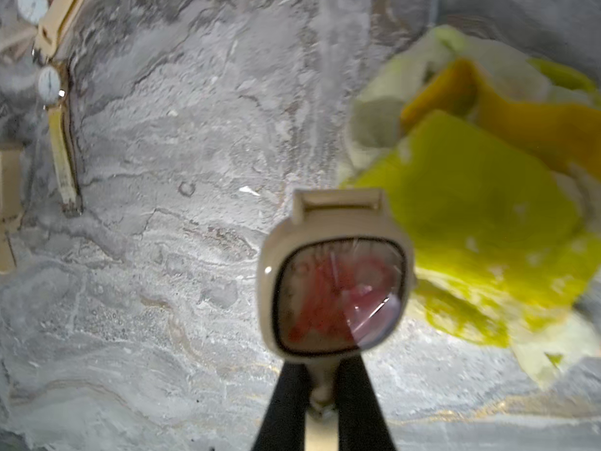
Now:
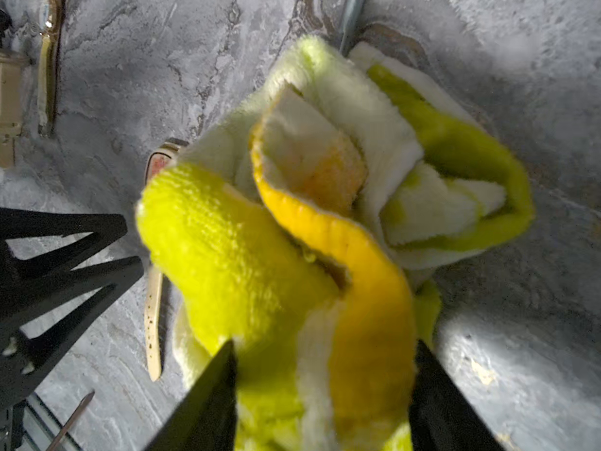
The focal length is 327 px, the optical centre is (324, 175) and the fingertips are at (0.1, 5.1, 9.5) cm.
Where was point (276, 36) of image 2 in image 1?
[358, 44]
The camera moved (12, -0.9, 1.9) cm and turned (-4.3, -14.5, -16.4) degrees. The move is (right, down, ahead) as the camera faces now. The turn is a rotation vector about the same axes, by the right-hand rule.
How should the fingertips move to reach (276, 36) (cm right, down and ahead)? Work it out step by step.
Match in image 1: (358, 44)
Lens distortion: small
Corrected for the turn = (358, 44) rotated by (4.3, 14.5, 16.4) degrees = (492, 33)
Shift in x = 492 - 276 = 216 px
Pixels from centre = 492 - 324 = 168 px
Depth = (focal length × move right - pixels from centre × move ahead) / shift = (327 × 12 - 168 × 1.9) / 216 = (3924 - 319.2) / 216 = 3604.8 / 216 = 16.7 cm
Right of the camera ≈ -2.4 cm
Down from the camera ≈ -6.6 cm
From the fingertips = (right, down, depth) - fingertips = (-2.4, -6.6, 16.7) - (0.1, 5.1, 9.5) = (-2.5, -11.7, 7.2) cm
Would closing now pinch that exact spot? no
